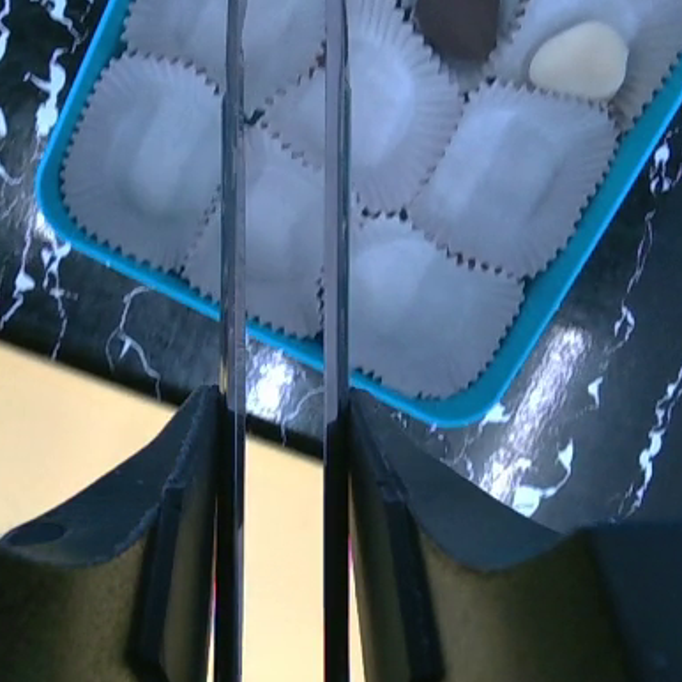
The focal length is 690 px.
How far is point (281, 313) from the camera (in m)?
0.277
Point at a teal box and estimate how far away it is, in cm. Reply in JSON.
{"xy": [458, 405], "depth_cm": 26.9}
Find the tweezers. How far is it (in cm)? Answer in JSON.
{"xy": [223, 635], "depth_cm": 11.1}
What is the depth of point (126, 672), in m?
0.062
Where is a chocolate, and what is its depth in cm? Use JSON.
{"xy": [458, 2], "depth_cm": 25.5}
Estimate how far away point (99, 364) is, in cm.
30.8
